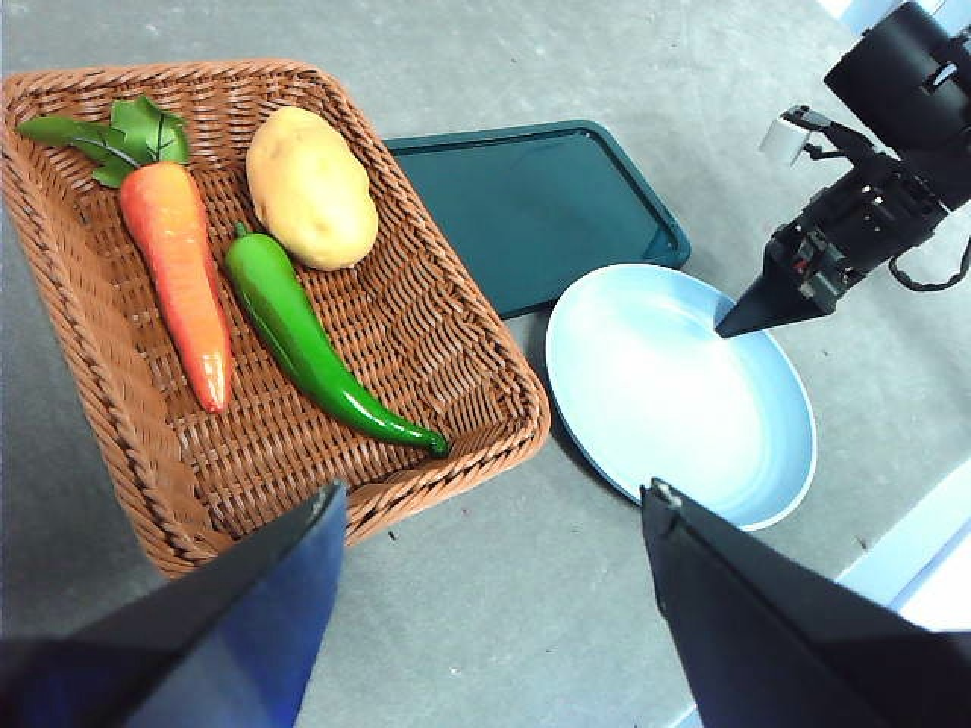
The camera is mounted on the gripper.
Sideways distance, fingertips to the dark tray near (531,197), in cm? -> right 2.7cm
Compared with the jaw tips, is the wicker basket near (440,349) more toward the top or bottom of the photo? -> top
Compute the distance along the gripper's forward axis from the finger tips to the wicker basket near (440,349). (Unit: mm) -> 249mm
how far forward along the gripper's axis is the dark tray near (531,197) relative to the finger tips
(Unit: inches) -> 16.8in
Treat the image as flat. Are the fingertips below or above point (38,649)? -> above
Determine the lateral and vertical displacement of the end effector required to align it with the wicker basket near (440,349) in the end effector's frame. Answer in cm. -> left 3.1cm, down 5.5cm
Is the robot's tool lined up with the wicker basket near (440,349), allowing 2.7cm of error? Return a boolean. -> false
